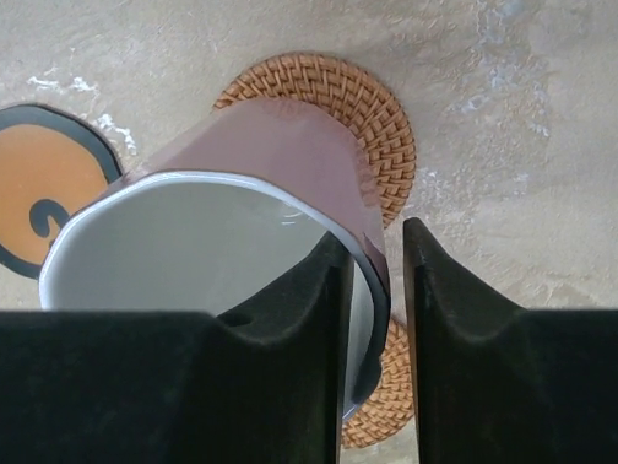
If someone crossed the mauve cup over to the gripper's opposite side, would it move right or left as seen by the camera?
[A] left
[B] right
-> [B]
Which direction, right or left, do you sweep the mauve cup to get it farther from the gripper, as the camera sees it?
[A] right
[B] left
-> [B]
